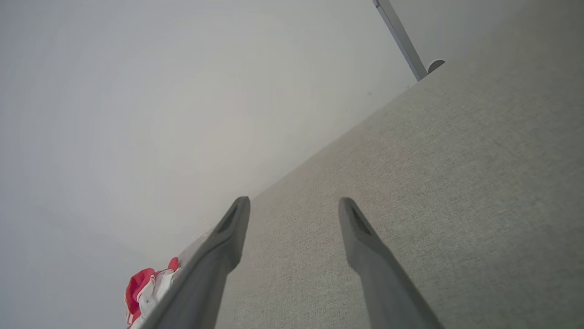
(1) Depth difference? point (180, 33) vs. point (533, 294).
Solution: It's 356 mm farther away.
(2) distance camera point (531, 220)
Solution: The depth is 139 mm.
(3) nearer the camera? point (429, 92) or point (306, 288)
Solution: Point (306, 288), I think.
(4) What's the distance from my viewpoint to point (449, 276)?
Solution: Point (449, 276) sits about 152 mm away.
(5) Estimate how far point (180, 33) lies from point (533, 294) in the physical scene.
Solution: It comes to 623 mm.
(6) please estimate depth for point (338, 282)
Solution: I'd say 207 mm.
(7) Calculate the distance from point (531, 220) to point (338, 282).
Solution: Close to 149 mm.
